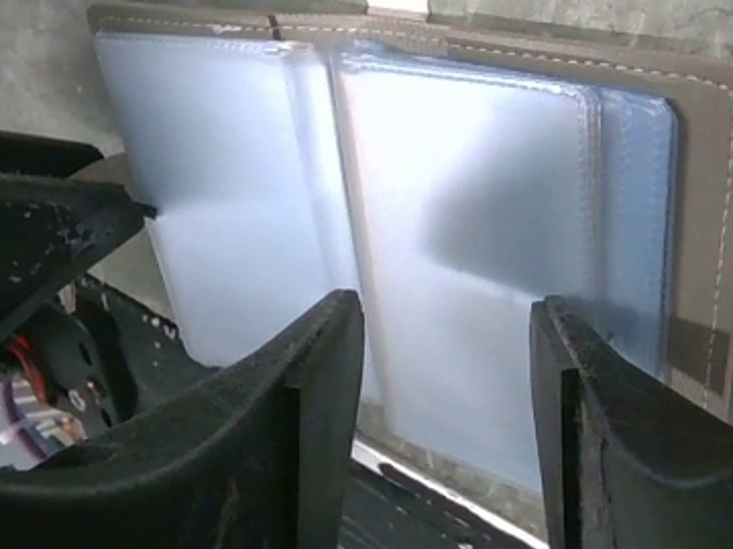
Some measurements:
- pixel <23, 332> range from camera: 0.361 m.
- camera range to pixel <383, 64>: 0.149 m.
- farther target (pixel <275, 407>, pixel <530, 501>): Pixel <530, 501>.
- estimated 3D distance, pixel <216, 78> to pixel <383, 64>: 0.045 m.
